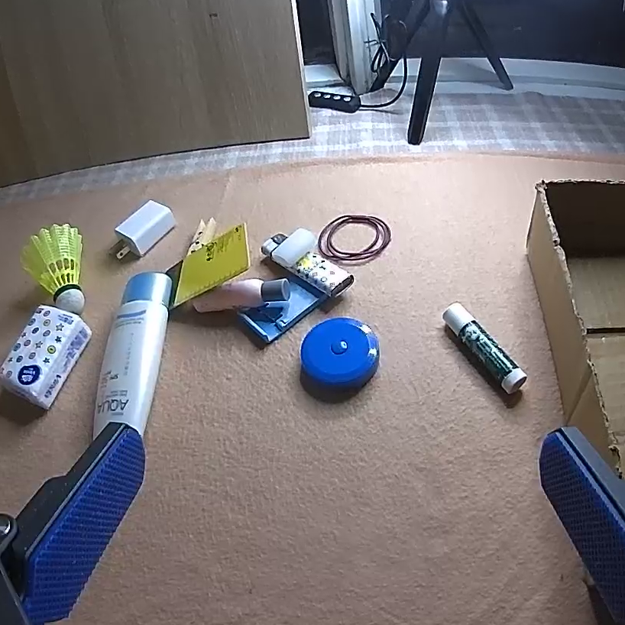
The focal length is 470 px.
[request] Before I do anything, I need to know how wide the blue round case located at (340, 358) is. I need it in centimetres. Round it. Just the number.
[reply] 5
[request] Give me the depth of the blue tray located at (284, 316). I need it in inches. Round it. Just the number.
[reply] 13
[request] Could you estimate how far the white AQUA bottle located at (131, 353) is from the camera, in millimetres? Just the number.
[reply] 294
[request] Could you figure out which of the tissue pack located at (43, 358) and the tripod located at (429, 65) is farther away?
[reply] tripod
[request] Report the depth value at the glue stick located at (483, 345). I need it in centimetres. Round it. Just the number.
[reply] 29
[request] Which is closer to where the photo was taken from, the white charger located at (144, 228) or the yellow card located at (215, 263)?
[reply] yellow card
